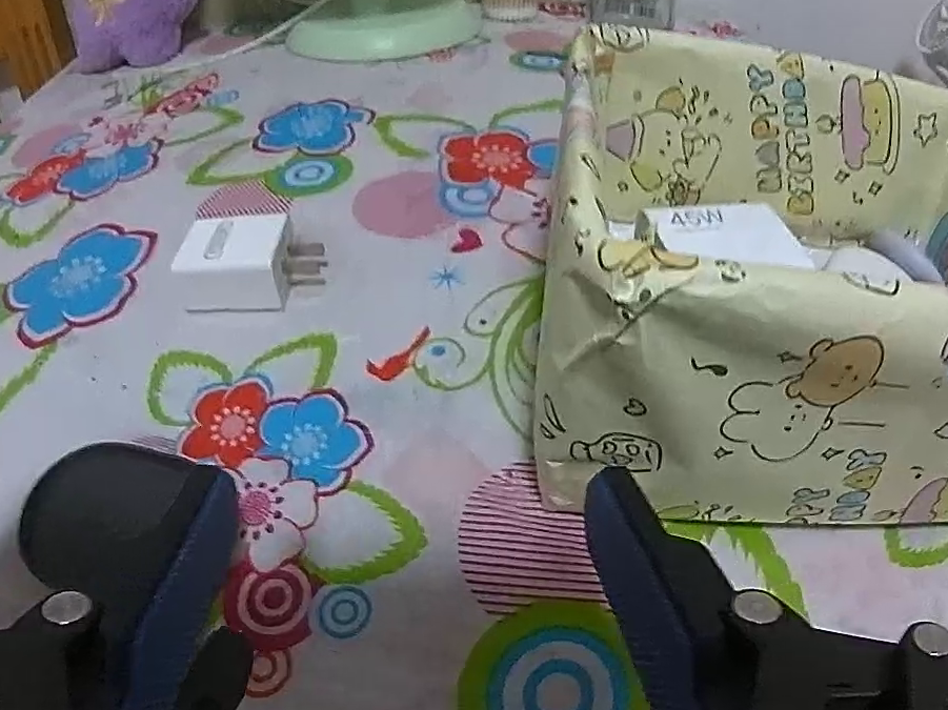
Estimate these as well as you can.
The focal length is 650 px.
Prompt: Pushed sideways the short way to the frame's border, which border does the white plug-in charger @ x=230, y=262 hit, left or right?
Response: left

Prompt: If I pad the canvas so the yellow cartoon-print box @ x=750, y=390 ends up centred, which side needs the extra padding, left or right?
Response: right

